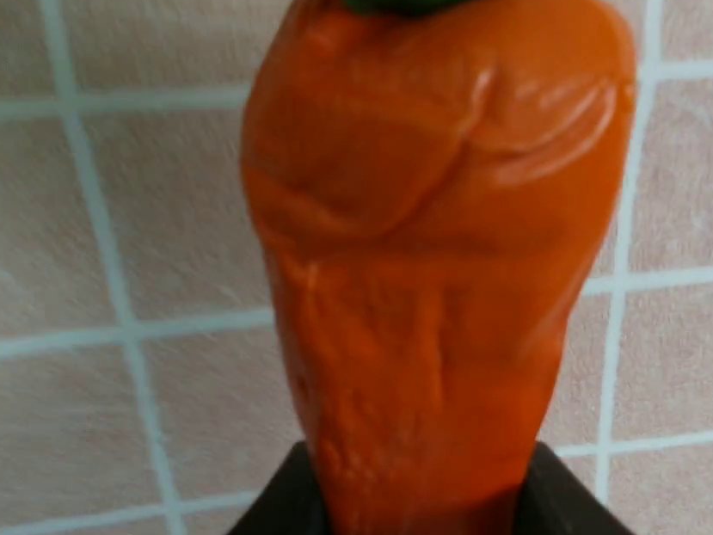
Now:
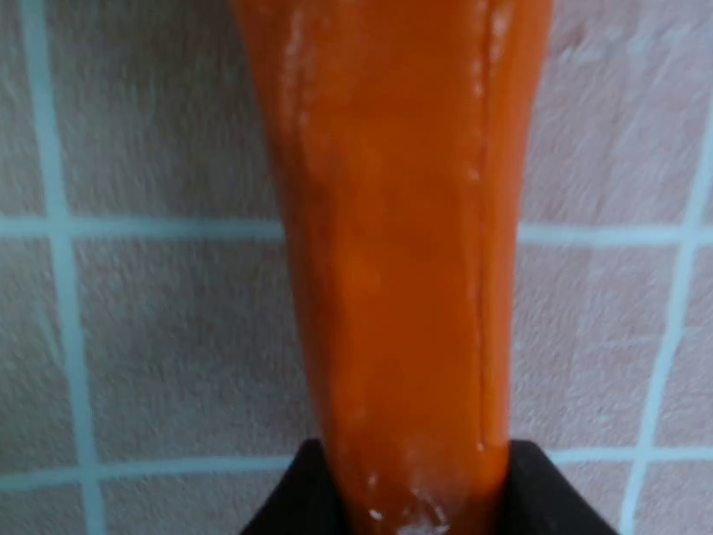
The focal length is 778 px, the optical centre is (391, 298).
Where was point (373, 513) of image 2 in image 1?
moved
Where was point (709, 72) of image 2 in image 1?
out of view
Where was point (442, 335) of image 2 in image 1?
out of view
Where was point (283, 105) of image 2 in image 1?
moved
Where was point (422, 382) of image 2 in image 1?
out of view
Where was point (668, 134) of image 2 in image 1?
out of view
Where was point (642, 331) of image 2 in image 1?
out of view
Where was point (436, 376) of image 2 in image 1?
out of view
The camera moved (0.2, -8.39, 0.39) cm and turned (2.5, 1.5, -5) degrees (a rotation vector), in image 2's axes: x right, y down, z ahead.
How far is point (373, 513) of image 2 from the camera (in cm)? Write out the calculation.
Same point in image 1: it moved, so can't triangulate
Depth ≈ 9.4 cm
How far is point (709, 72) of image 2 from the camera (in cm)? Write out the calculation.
Same point in image 1: out of view, so can't triangulate
Depth ≈ 10.8 cm
